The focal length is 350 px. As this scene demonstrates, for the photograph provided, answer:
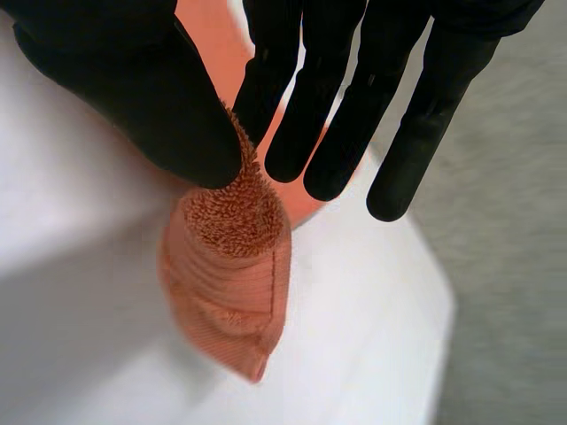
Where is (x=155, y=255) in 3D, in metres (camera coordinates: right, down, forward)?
(-0.088, 0.032, 0.245)

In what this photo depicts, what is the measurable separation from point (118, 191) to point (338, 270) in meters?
0.26

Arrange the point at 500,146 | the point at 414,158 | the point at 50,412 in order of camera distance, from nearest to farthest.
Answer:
1. the point at 414,158
2. the point at 50,412
3. the point at 500,146

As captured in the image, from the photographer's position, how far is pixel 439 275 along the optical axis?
0.66m

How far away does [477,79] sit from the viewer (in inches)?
22.37

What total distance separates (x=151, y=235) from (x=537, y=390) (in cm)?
76.3

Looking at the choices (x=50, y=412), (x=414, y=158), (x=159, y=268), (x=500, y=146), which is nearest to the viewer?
(x=414, y=158)

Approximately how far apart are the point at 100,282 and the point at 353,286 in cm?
28.3

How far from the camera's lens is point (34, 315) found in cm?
18.0

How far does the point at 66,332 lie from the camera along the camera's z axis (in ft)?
0.61

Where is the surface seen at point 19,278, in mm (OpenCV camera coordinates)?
(-138, 36, 183)

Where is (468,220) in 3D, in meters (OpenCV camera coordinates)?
(0.341, 0.021, 0.631)

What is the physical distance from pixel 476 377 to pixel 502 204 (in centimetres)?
36.4

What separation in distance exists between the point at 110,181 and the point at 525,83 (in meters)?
0.61

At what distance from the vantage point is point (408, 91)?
62.7 cm

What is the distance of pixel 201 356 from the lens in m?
0.24

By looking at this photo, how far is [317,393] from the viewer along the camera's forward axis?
0.30m

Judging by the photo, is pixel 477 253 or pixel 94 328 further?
pixel 477 253

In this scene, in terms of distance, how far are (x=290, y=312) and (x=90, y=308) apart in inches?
6.65

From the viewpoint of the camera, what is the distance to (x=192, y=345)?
0.770 feet

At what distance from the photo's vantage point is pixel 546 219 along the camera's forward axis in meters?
0.57

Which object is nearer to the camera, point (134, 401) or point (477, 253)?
point (134, 401)
